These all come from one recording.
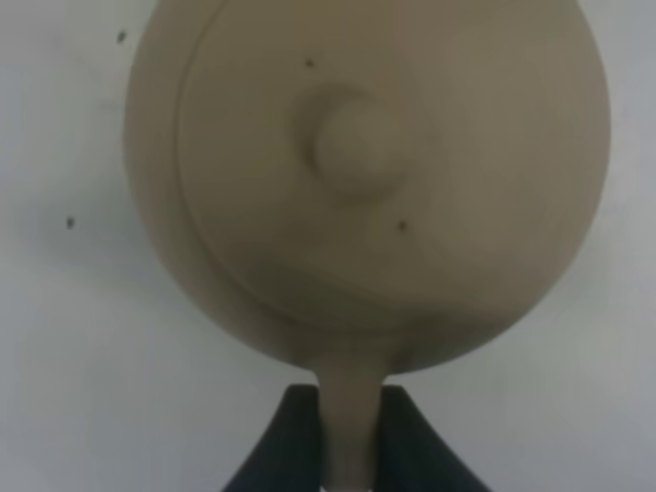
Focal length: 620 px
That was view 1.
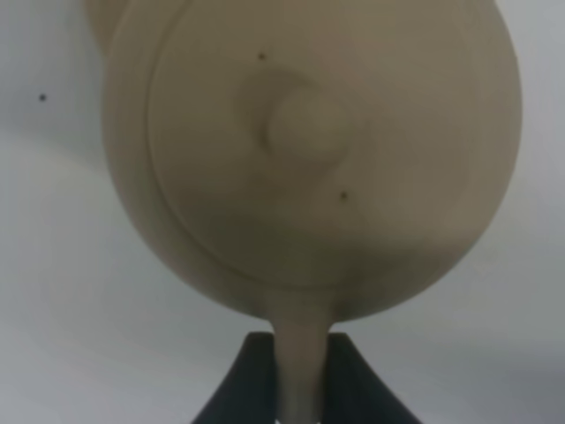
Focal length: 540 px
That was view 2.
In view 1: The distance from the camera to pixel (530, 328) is 185 millimeters.
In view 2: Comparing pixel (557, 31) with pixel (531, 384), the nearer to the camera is pixel (557, 31).
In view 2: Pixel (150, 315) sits 249 millimeters from the camera.
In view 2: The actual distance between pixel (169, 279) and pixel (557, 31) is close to 176 millimeters.
